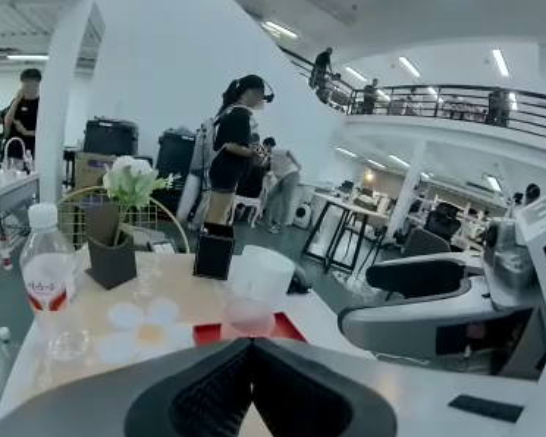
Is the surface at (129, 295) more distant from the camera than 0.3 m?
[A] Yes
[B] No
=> A
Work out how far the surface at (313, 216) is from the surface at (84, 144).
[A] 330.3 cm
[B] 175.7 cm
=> A
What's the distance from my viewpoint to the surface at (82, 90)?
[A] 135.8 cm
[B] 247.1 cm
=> B
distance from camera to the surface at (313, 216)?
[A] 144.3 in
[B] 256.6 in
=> A
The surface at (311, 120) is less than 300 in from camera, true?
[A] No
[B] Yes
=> B
